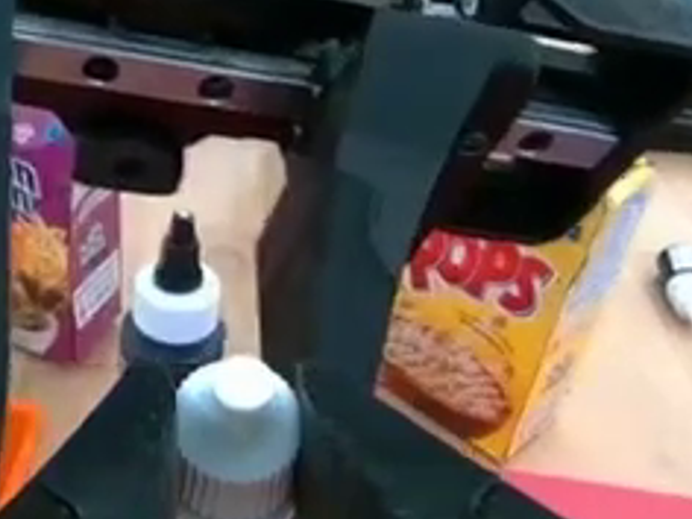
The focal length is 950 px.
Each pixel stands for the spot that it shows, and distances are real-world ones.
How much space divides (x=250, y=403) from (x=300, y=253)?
0.185 feet

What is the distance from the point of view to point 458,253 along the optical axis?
364 millimetres

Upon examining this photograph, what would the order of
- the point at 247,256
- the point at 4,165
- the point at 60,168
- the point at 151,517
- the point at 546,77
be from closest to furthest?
the point at 151,517 → the point at 4,165 → the point at 546,77 → the point at 60,168 → the point at 247,256

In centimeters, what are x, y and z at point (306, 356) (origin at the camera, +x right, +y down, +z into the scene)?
(-0.6, 1.3, 13.2)

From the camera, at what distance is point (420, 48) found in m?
0.146

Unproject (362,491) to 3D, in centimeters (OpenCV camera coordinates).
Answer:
(0.1, 1.8, 7.8)

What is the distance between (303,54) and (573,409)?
0.294 m

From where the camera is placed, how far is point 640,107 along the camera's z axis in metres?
0.180

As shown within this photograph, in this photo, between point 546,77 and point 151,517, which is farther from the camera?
point 546,77

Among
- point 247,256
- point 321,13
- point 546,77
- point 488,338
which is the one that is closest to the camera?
point 321,13

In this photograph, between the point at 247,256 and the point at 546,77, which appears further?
the point at 247,256

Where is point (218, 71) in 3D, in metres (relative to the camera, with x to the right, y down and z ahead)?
(-0.022, -0.032, 0.158)

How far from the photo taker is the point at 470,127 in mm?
155

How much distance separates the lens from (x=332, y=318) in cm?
13.4

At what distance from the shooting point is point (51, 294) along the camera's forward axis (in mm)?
368

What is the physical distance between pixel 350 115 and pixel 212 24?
3.2cm

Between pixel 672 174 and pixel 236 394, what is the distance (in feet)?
1.824

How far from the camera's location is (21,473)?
0.283m

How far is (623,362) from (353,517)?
0.394 m

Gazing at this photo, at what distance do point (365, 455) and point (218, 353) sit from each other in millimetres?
227

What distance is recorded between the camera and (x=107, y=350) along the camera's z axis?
1.319ft

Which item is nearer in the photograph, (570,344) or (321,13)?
(321,13)

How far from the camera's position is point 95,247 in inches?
14.70
